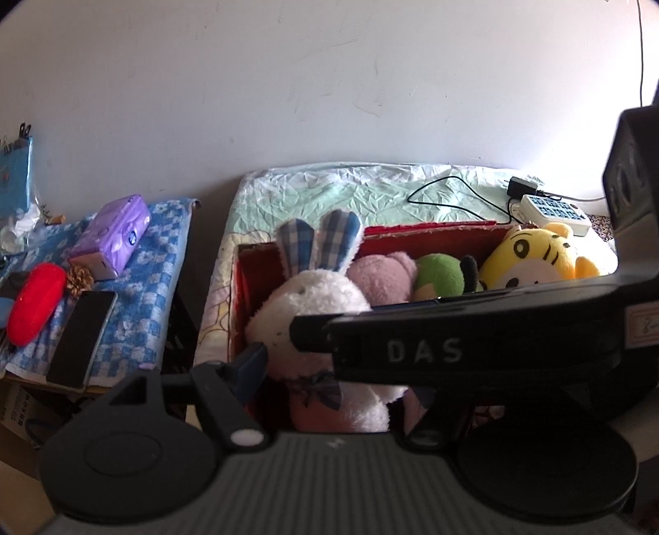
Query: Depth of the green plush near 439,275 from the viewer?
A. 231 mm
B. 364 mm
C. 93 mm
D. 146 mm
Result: A.
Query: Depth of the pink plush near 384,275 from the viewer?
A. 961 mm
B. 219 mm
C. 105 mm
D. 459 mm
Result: B.
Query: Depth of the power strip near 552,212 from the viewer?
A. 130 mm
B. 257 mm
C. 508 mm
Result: C.
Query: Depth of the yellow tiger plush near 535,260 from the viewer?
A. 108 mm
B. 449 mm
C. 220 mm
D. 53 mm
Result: C.
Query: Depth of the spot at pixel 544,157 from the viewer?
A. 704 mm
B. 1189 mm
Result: A.
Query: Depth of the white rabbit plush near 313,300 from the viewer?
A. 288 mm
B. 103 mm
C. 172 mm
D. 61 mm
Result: C.
